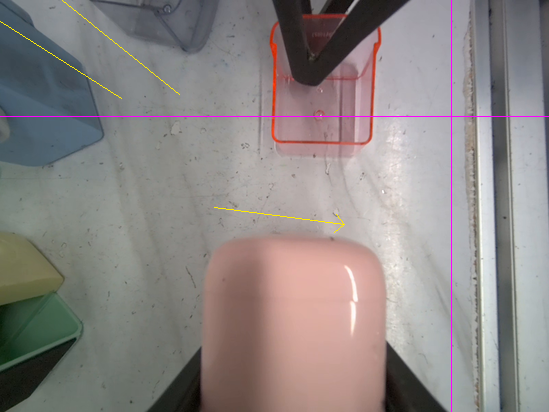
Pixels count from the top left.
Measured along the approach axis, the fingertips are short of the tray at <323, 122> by 8.5 cm.
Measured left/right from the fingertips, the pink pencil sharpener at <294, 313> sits 0.2 cm to the right.
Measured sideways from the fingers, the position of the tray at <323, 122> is 2.3 cm to the right.
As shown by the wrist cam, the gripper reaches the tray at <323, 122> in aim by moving up.
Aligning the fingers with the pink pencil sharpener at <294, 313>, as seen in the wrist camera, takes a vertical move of 4.0 cm up.
